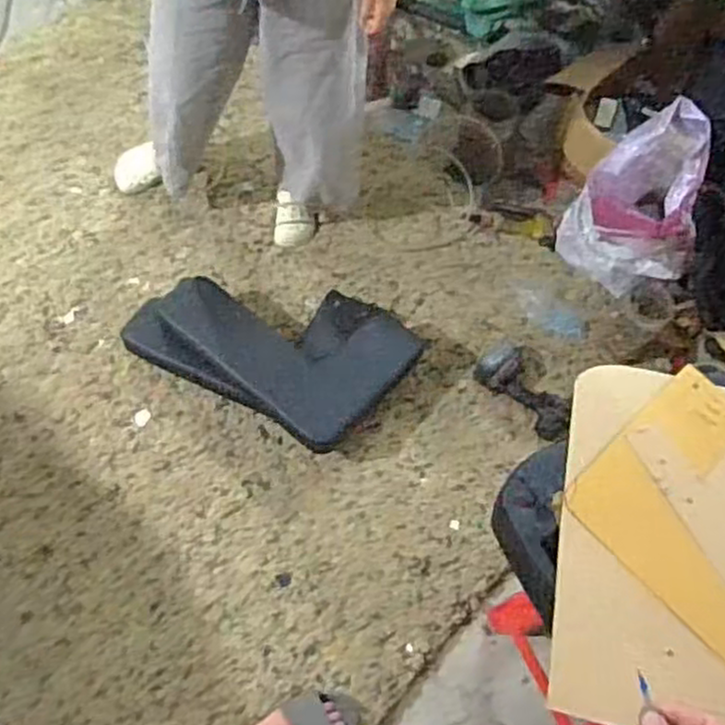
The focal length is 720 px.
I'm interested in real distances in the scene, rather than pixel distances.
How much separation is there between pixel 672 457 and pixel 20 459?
52.64 inches

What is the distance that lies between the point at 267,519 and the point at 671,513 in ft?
2.77

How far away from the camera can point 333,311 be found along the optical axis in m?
1.83

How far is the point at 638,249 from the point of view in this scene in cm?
172.7

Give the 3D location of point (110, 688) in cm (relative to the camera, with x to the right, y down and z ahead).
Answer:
(-48.9, 63.2, 140.4)

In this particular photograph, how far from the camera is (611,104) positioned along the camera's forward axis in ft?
6.40

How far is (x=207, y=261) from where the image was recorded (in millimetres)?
1894

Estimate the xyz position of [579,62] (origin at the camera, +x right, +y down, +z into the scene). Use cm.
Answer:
(57.6, -79.6, 191.9)

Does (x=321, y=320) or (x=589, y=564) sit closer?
(x=589, y=564)

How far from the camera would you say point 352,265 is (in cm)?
191.9

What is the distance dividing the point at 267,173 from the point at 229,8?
0.68m

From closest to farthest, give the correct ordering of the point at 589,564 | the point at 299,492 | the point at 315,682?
the point at 589,564 < the point at 315,682 < the point at 299,492

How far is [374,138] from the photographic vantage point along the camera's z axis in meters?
1.98

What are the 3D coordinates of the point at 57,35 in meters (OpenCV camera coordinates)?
(-0.941, -1.009, 2.234)

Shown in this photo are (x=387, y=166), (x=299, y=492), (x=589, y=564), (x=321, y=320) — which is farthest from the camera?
(x=387, y=166)

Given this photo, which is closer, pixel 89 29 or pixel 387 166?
pixel 387 166

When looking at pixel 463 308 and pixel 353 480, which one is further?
pixel 463 308

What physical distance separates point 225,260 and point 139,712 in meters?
1.07

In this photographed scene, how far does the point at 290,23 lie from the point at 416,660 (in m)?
1.27

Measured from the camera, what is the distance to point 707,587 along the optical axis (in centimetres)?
105.3

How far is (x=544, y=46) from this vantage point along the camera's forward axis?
2010 millimetres

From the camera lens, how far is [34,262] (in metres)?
1.85

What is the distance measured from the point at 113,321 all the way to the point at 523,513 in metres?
1.17
